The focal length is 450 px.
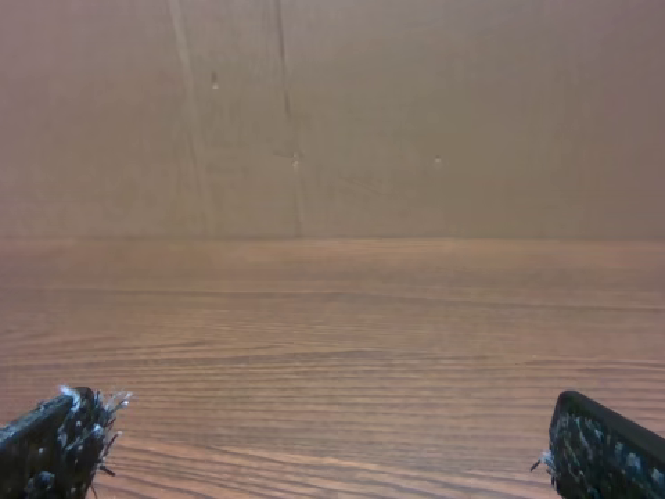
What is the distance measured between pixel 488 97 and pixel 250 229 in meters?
0.37

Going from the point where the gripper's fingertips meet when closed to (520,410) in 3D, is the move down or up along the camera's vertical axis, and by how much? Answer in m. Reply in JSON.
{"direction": "down", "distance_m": 0.085}

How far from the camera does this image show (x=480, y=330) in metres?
0.42

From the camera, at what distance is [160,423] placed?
35.1 centimetres

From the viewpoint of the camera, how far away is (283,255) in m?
0.61

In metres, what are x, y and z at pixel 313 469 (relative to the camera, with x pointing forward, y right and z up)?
(0.302, -0.012, -0.147)

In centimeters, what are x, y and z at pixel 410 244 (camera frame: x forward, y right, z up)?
(60.8, 10.6, 0.7)

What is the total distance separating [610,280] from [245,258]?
439 mm

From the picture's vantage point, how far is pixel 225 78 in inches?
23.31

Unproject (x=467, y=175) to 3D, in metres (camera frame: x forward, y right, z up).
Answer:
(0.584, 0.176, 0.096)

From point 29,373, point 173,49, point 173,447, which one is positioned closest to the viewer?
point 173,447

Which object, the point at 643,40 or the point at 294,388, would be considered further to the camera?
the point at 643,40

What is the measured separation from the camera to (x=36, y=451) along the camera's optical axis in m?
0.07

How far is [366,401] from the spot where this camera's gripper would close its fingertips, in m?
0.27

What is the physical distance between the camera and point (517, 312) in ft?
1.46

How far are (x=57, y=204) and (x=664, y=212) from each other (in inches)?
34.51

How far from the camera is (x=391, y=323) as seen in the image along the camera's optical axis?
0.45m

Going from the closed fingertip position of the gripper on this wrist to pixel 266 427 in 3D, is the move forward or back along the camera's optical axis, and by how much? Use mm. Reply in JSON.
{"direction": "forward", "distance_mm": 244}

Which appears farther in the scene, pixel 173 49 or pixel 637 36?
pixel 173 49

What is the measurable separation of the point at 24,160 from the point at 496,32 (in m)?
0.71

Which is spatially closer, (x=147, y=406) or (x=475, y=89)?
(x=147, y=406)

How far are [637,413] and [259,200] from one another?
1.651ft

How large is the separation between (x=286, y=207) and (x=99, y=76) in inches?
12.45

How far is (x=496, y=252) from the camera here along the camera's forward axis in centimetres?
56.6

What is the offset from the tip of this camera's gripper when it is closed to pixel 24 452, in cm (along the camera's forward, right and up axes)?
(-2.6, -4.7, 0.3)

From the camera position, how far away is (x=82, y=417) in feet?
0.27

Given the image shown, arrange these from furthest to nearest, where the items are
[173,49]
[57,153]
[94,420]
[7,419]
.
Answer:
[57,153] > [173,49] > [7,419] > [94,420]
